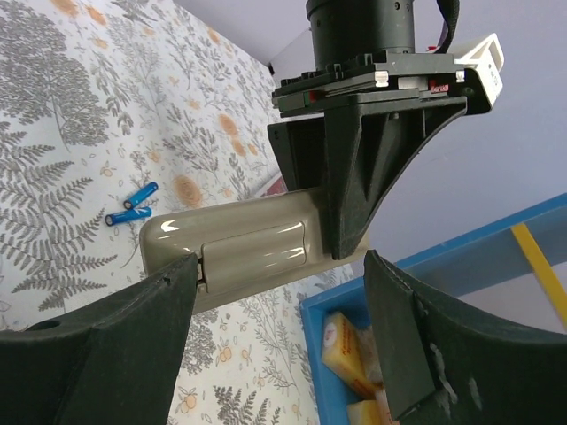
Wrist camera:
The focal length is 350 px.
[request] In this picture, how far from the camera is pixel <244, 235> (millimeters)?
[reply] Close to 162mm.
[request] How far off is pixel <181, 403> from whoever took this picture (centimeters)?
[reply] 27cm from the camera.
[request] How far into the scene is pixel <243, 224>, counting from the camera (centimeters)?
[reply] I'd say 16cm.
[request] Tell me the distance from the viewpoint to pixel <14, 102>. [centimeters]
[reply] Roughly 27cm from the viewpoint.
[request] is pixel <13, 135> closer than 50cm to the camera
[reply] Yes.
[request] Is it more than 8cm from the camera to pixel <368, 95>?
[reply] Yes.
